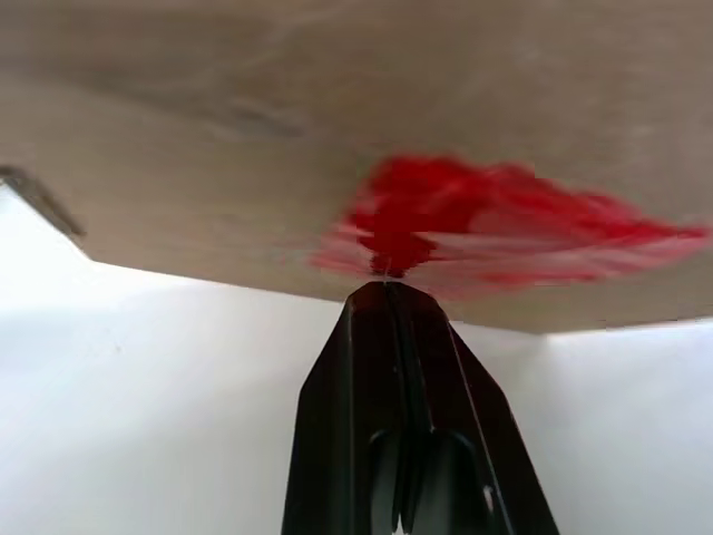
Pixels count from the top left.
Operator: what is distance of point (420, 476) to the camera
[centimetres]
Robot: ~6 centimetres
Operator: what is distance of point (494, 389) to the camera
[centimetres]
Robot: ~7 centimetres
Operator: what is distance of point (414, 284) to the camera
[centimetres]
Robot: ~10 centimetres
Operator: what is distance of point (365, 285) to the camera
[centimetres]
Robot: ~8 centimetres
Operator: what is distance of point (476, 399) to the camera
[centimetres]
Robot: ~6 centimetres
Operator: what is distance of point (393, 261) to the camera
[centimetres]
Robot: ~9 centimetres
